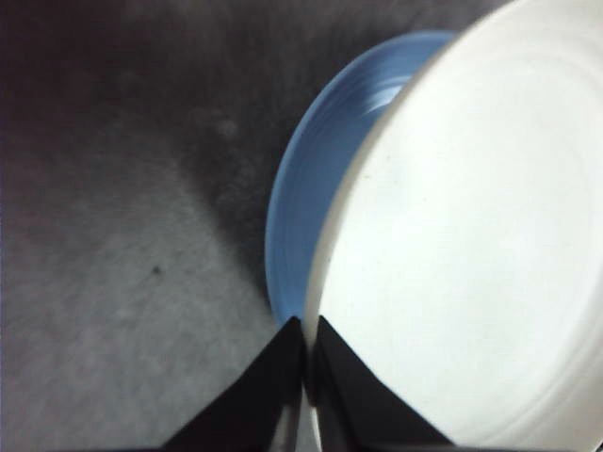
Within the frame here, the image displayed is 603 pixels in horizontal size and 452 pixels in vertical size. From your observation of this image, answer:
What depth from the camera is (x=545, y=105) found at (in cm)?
17.2

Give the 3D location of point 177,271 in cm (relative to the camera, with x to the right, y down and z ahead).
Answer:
(-5.7, 2.0, 18.7)

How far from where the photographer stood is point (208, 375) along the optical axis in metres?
0.201

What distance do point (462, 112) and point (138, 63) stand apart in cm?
12.4

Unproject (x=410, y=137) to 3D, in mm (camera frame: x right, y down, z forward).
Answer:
(34, -29, 142)

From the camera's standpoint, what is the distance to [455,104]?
0.147 m

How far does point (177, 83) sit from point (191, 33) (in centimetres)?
2.1

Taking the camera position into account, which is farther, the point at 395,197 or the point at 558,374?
the point at 558,374

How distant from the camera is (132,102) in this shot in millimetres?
170

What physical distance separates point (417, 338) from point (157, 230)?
11.7 cm

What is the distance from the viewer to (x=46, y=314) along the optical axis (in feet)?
0.543

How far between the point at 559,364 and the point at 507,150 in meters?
0.128

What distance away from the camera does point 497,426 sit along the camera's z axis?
209 mm

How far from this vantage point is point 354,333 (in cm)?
15.5

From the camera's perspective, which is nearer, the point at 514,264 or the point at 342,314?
the point at 342,314

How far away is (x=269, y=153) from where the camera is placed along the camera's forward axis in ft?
0.653

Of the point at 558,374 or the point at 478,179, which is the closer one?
the point at 478,179

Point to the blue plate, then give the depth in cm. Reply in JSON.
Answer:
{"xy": [321, 187], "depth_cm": 21.3}
